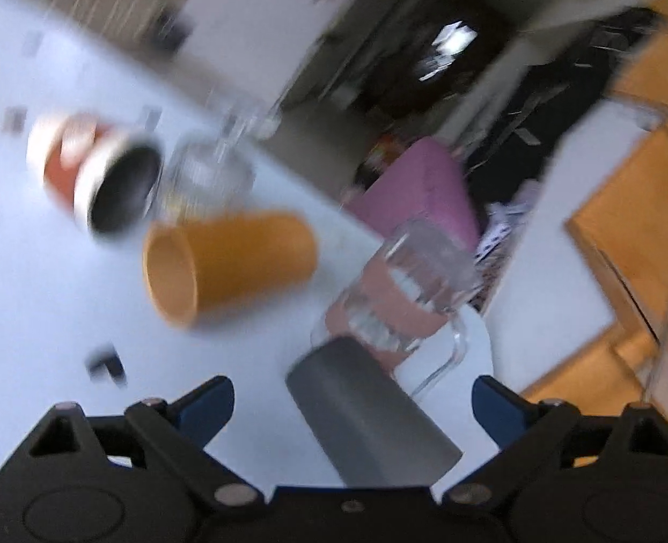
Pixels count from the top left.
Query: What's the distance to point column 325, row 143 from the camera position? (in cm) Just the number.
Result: 272.4
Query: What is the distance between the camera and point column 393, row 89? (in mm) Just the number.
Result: 3913
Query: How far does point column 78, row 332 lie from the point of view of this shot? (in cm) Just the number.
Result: 21.1
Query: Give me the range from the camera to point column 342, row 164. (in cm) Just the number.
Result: 262.4
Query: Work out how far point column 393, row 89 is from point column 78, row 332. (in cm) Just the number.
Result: 426.7
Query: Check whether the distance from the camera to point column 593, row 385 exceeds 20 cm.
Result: yep
